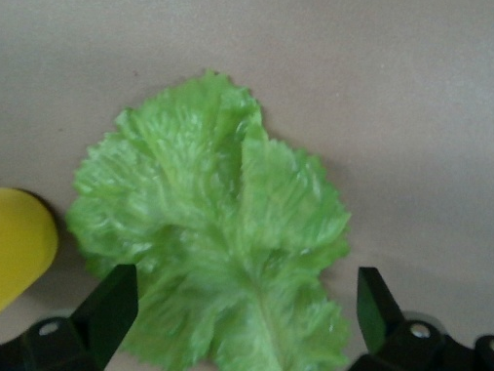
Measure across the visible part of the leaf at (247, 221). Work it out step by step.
Actual span ≈ 12.7 cm
Edge pixels: (66, 221), (348, 221)
Span in the image = 348 - 66 = 282 px
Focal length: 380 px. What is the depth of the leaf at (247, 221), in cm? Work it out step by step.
Distance = focal length × actual span / span in the image = 380 × 12.7 / 282 = 17.1 cm
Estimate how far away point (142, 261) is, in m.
0.167
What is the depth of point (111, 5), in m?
0.162
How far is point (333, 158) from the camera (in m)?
0.172
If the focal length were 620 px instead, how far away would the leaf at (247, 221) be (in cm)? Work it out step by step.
Distance = focal length × actual span / span in the image = 620 × 12.7 / 282 = 27.9 cm
